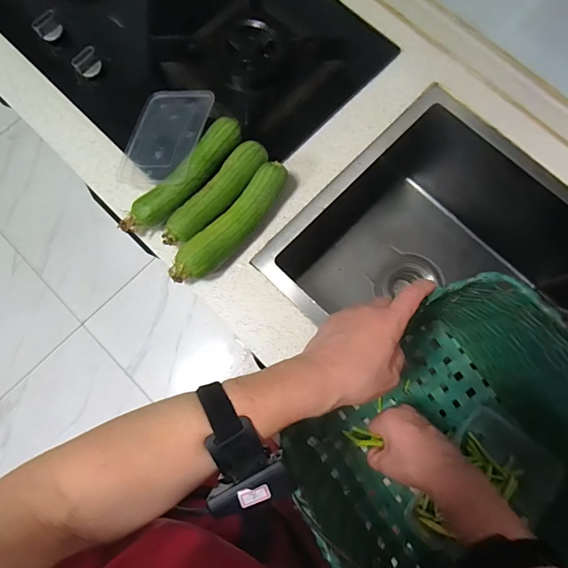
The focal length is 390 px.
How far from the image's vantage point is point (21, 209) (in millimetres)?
1374

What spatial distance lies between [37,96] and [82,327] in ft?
2.811

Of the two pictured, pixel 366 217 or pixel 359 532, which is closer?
pixel 359 532

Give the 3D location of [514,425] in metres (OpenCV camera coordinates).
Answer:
(0.306, 0.188, 0.515)

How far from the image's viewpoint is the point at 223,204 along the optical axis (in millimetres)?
559

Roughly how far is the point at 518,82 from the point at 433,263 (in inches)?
13.66

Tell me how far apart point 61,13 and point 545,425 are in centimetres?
97.9

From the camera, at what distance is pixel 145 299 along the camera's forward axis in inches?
52.23

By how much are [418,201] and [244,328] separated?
0.470 m

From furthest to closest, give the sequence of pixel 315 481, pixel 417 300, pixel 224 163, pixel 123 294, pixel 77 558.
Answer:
pixel 123 294, pixel 224 163, pixel 315 481, pixel 417 300, pixel 77 558

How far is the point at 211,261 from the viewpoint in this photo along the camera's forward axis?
54.2cm

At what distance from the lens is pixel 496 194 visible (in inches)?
30.71

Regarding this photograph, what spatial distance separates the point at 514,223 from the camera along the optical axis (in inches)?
30.37

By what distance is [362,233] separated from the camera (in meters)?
0.805

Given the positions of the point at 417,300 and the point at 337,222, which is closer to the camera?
the point at 417,300

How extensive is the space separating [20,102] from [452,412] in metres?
0.816

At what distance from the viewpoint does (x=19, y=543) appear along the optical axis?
8.63 inches

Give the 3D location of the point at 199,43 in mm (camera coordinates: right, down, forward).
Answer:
(-135, -385, 622)

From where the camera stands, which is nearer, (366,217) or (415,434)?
(415,434)

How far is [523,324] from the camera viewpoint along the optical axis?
1.412 feet

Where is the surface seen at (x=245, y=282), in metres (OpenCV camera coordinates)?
(-0.058, -0.002, 0.578)

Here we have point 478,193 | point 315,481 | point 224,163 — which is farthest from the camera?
point 478,193

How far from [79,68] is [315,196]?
422 millimetres
